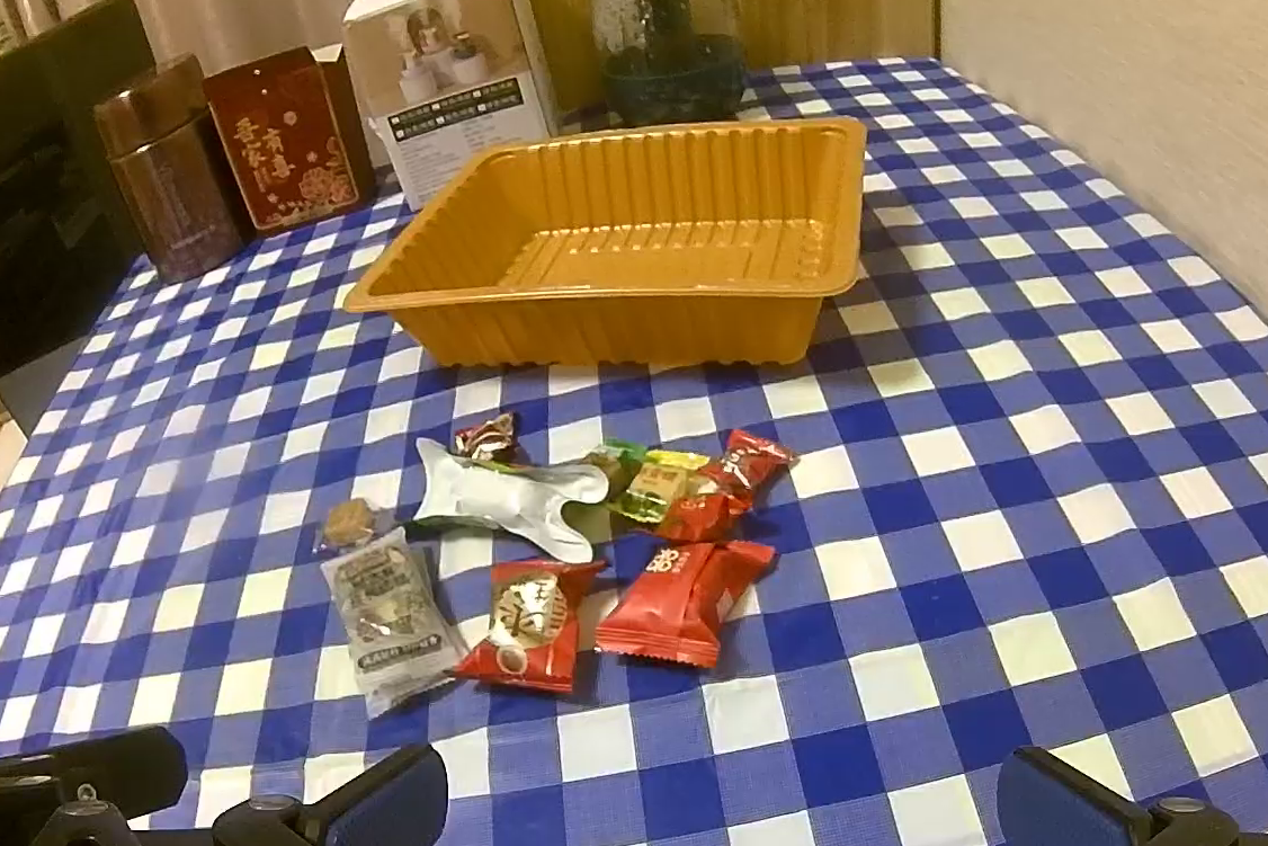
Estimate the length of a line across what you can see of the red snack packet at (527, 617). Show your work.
Real size ≈ 5.0 cm
Endpoints: (512, 685), (541, 561)
Apparent size = √((541 - 512)² + (685 - 561)²) = 127 px
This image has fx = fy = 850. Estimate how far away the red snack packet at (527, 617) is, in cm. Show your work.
Distance = focal length × real size / apparent size = 850 × 5.0 / 127 = 33.5 cm
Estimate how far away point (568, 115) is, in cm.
72.4
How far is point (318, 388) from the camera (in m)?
0.49
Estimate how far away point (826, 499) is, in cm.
36.8
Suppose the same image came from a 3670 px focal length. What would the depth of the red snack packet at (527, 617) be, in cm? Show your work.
Distance = focal length × real size / apparent size = 3670 × 5.0 / 127 = 144.5 cm
